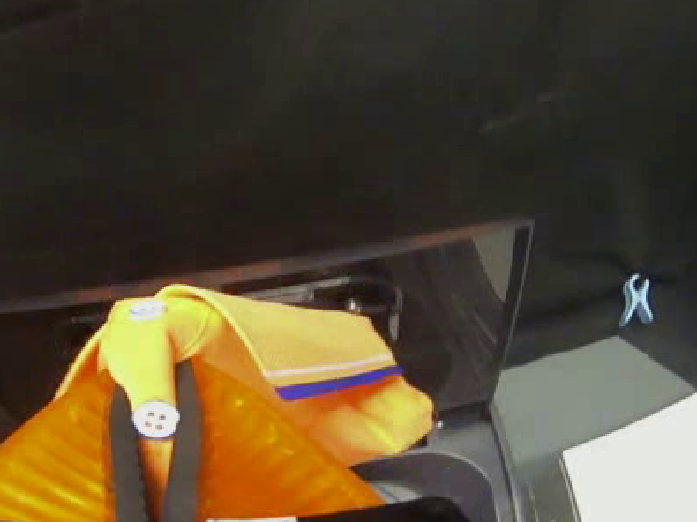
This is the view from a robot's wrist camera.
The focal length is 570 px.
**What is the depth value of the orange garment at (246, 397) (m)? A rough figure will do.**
0.13 metres

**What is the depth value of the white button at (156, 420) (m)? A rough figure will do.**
0.12 metres

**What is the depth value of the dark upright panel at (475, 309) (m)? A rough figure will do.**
0.43 metres

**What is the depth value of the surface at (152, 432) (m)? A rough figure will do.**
0.11 metres

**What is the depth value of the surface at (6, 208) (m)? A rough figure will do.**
0.74 metres

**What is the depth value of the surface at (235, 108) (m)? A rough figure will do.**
0.72 metres

